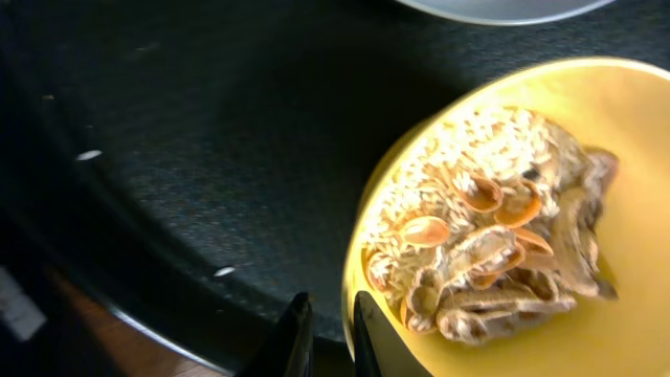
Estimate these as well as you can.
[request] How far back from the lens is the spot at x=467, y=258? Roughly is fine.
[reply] approx. 12 cm
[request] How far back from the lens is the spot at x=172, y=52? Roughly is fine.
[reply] approx. 11 cm
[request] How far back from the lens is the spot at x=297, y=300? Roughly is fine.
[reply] approx. 9 cm
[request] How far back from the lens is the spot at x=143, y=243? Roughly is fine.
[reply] approx. 12 cm
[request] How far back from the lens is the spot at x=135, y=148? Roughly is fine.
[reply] approx. 12 cm
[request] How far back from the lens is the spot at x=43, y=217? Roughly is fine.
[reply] approx. 10 cm
